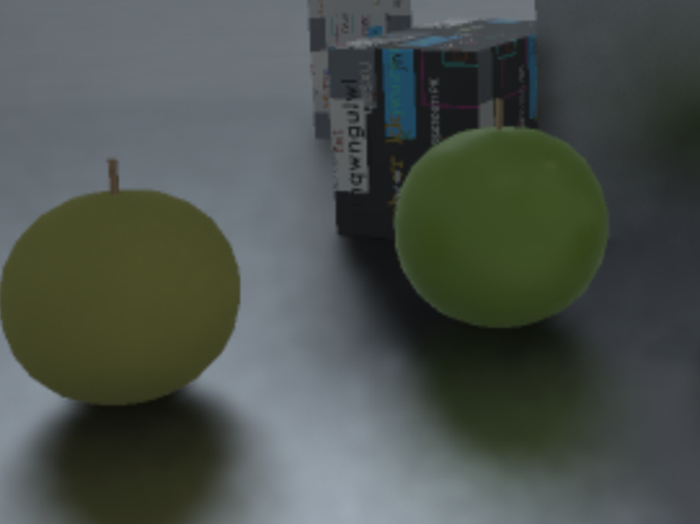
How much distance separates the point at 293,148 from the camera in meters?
0.788

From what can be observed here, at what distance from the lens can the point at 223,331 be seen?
40.7 cm

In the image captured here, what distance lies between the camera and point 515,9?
157.8 cm

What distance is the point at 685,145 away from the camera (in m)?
0.528

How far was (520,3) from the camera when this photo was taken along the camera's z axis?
1.643 m

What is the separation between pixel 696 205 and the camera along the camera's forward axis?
0.533 meters

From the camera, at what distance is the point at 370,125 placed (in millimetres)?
567

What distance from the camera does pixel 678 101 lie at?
525 mm
